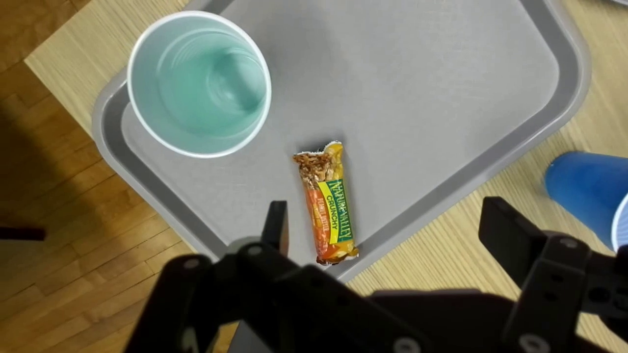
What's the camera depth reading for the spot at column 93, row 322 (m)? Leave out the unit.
1.287
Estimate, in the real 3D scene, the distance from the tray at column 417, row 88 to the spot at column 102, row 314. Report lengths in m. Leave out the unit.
1.399
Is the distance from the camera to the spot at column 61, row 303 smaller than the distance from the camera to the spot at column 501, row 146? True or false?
false
